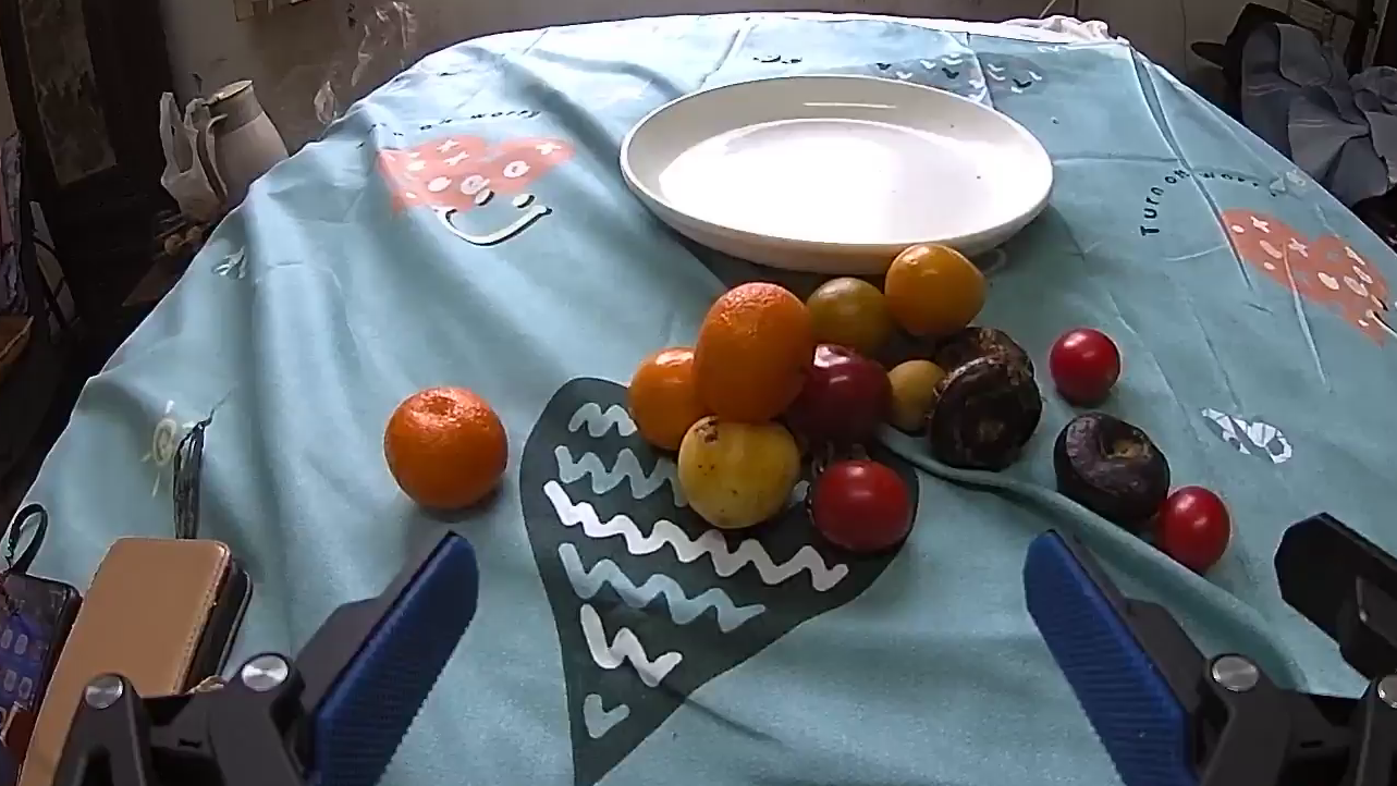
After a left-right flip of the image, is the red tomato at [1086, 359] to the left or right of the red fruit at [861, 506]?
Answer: left
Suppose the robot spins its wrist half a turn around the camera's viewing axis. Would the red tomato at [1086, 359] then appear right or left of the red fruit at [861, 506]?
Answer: left
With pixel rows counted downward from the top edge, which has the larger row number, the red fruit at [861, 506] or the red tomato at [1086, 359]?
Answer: the red fruit
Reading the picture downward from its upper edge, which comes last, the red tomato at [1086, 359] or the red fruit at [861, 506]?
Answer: the red fruit
